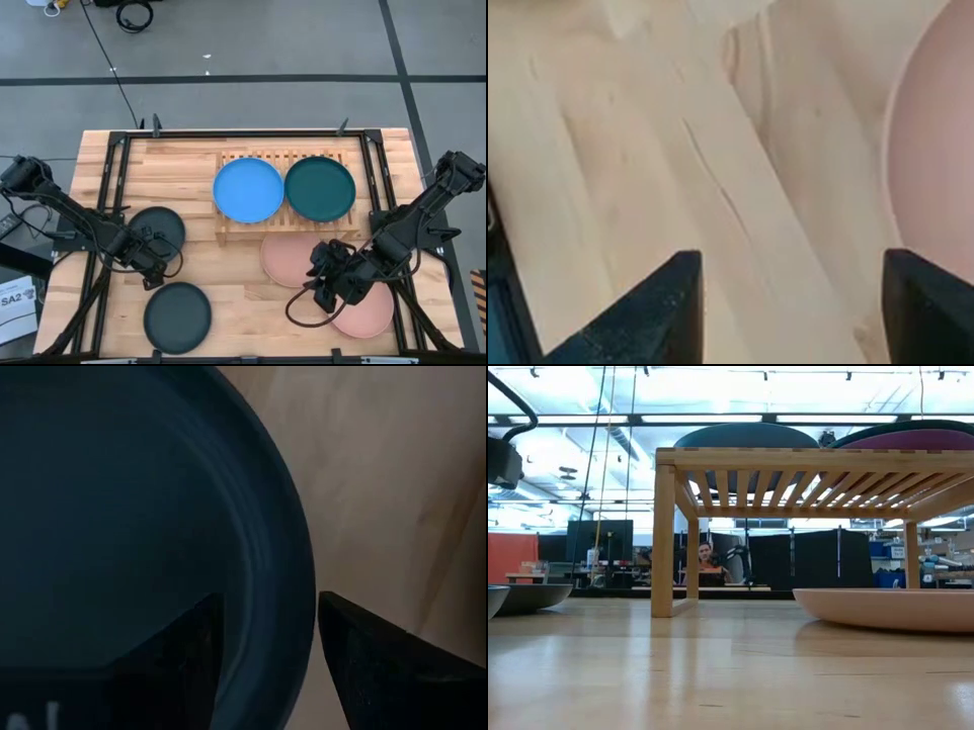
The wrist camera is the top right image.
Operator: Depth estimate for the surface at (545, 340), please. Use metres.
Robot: 0.334
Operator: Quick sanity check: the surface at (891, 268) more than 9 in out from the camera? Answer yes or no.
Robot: No
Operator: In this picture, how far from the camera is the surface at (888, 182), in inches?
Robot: 10.2
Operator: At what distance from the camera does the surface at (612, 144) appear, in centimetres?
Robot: 33.9
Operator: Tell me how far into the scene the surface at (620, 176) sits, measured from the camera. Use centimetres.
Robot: 33.4
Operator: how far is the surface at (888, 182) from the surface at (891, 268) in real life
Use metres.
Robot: 0.160
